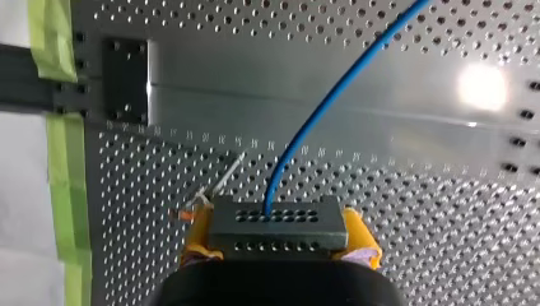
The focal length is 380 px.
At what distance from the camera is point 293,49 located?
1.365ft

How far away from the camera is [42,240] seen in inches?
21.05

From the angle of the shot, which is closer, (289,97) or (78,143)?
(289,97)

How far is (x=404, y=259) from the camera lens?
473 mm

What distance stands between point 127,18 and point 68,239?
307 millimetres

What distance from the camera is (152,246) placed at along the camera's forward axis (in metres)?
0.514

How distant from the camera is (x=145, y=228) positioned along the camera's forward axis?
0.508 metres

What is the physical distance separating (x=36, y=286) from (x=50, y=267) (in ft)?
0.162

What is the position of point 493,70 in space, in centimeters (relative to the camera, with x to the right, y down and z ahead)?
(22.9, -9.6, 39.7)

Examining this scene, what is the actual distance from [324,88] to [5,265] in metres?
0.524

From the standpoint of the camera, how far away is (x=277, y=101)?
0.436 m

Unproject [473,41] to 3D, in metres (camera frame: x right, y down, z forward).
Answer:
(0.205, -0.124, 0.392)

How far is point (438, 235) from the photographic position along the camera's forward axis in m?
0.457

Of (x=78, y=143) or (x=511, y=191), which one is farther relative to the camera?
(x=78, y=143)

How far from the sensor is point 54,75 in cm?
46.0

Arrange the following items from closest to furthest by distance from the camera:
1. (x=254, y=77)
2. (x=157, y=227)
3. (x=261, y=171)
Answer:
1. (x=254, y=77)
2. (x=261, y=171)
3. (x=157, y=227)

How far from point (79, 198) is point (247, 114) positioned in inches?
10.03

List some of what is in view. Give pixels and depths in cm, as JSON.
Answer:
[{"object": "dark connector", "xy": [278, 217], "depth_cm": 11.8}]
